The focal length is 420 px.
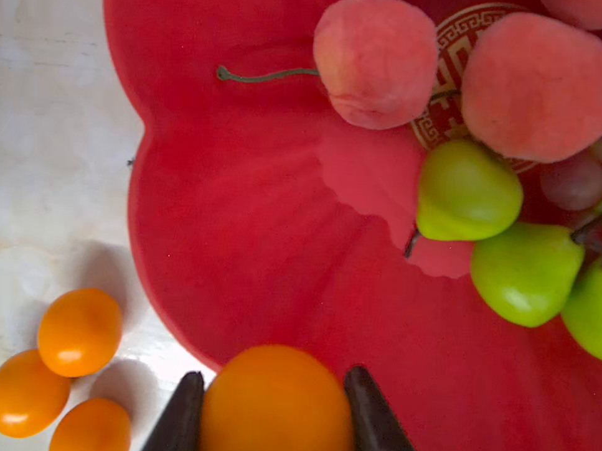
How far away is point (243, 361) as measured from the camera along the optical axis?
9.1 centimetres

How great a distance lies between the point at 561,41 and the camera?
0.113 meters

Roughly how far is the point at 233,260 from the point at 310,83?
0.068 metres

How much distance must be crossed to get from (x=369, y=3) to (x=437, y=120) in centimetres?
5.5

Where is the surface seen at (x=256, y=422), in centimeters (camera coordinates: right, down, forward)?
(-0.8, 3.2, 8.2)

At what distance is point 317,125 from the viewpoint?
0.529 feet

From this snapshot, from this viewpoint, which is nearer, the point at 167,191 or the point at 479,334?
the point at 167,191

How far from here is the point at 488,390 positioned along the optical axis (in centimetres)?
15.5

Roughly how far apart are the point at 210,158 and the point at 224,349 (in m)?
0.058

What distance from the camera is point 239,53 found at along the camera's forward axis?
0.143 metres

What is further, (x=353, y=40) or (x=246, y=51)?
(x=246, y=51)

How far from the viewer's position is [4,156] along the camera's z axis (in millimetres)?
185

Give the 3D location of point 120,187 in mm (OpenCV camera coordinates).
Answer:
(-81, -16, 182)

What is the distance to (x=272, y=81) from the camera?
0.489 feet

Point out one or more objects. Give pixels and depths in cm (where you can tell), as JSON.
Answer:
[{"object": "green pears", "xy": [526, 272], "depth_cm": 13.7}, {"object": "fruit bowl", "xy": [244, 122], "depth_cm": 14.5}, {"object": "gold emblem", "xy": [458, 56]}]

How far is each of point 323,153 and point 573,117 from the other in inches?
3.22

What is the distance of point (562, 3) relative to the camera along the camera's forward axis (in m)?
0.121

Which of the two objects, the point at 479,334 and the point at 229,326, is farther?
the point at 479,334
